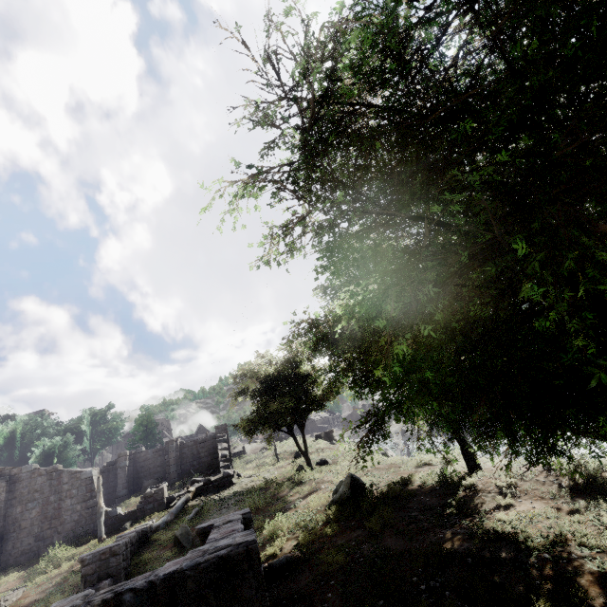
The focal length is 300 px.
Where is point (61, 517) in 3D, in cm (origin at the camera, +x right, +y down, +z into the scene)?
(-1592, 1405, 1994)

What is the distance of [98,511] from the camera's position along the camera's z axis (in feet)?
60.2

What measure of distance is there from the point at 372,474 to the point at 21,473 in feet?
76.6

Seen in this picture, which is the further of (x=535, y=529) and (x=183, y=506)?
(x=183, y=506)

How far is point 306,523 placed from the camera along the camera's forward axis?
12062mm

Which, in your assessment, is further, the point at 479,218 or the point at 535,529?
the point at 535,529

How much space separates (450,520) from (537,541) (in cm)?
252

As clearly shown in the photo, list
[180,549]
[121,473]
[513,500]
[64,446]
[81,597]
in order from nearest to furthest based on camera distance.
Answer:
[81,597] → [513,500] → [180,549] → [121,473] → [64,446]

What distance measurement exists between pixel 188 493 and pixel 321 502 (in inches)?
497

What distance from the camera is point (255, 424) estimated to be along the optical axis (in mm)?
22062

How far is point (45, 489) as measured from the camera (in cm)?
2044

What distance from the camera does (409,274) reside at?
2.91m

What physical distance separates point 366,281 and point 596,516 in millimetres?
10014

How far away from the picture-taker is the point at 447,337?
2287 millimetres

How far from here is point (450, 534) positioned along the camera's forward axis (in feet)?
27.2

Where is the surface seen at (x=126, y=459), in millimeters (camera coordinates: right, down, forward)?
(-16892, 14900, 28984)

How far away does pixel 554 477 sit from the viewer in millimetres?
10641

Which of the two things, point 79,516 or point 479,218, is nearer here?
point 479,218

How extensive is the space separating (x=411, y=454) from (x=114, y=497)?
1618 inches

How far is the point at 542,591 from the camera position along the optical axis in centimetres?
563

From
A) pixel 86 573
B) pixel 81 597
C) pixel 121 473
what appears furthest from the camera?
pixel 121 473

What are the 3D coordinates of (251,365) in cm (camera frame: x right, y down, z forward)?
(-383, 460, 2248)

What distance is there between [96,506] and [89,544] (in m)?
2.51
